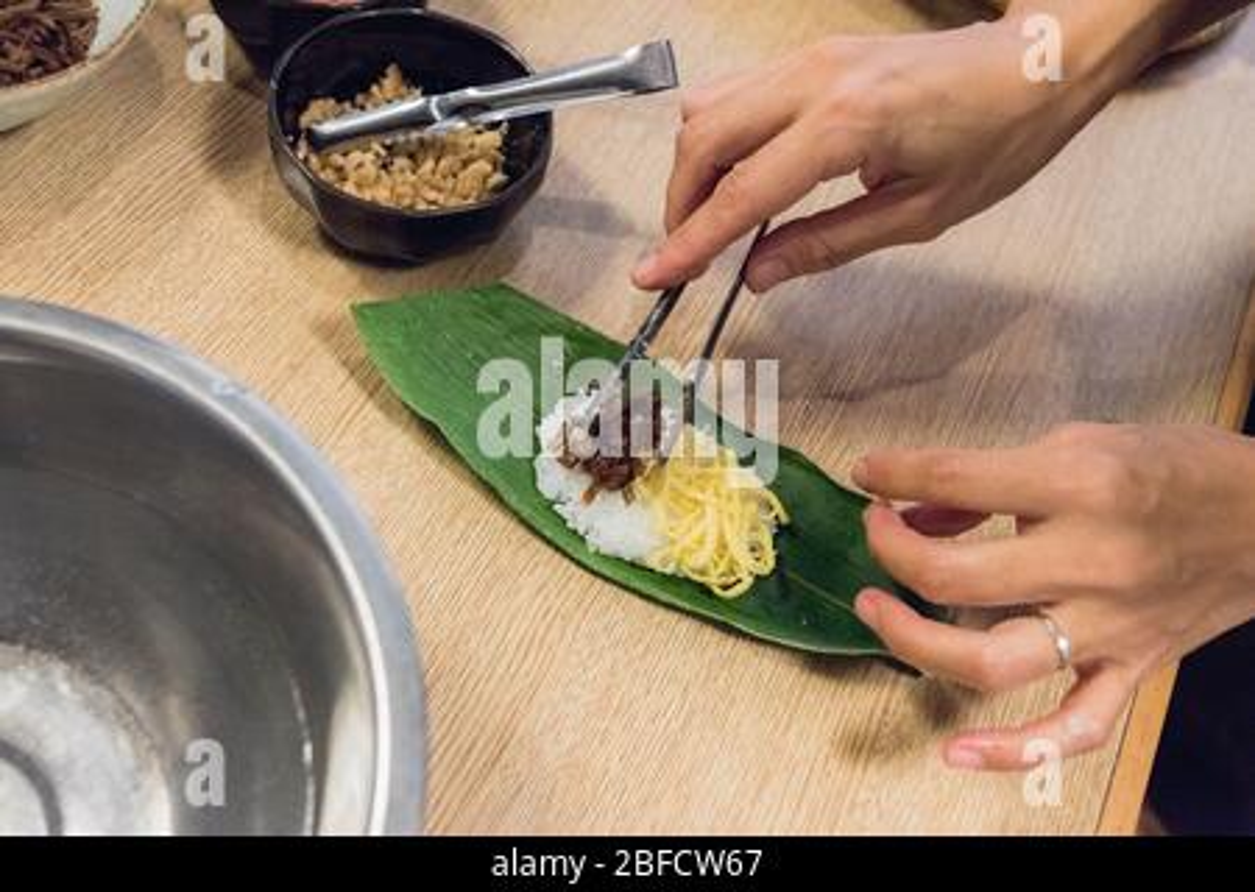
Guess how far the shredded yellow egg is from the lens. (Unit: inches) -> 28
Depth of the metal tongs seen at 506,98 from the viewer? (Unit: inches) -> 30
Tell me the distance from the viewpoint to point 402,386. (Unit: inches) -> 28
the depth at the green bamboo leaf? (Unit: inches) -> 30
Give me the range from the camera to point 790,567. (Unit: inches) -> 28
